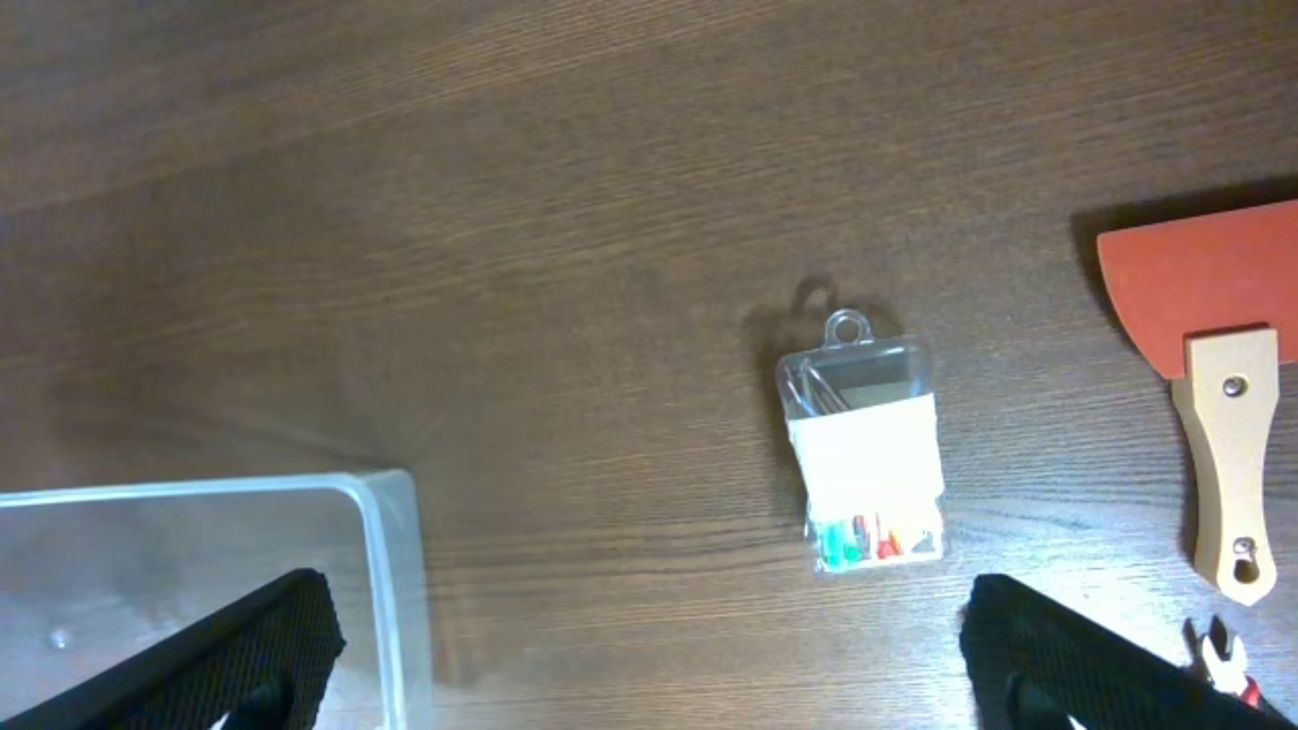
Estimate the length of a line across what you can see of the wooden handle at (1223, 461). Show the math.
True size: about 12.2 cm
Edges: (1223, 335), (1223, 593)
Size in pixels = 593 - 335 = 258 px
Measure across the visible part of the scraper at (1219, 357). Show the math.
True size: about 17.9 cm
Edges: (1196, 217), (1260, 597)
Size in pixels = sqrt((1260 - 1196)^2 + (597 - 217)^2) = 385 px
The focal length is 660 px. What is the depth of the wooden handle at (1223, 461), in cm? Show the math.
Distance = focal length * true size / size in pixels = 660 * 12.2 / 258 = 31.2 cm
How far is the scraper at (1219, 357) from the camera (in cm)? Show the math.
Distance = focal length * true size / size in pixels = 660 * 17.9 / 385 = 30.7 cm
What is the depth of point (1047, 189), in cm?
30.7
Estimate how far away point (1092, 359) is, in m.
0.314
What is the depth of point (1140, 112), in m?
0.298
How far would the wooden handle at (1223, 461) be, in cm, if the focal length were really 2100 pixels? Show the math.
Distance = focal length * true size / size in pixels = 2100 * 12.2 / 258 = 99.3 cm
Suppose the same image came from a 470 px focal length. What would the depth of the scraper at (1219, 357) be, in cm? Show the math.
Distance = focal length * true size / size in pixels = 470 * 17.9 / 385 = 21.9 cm
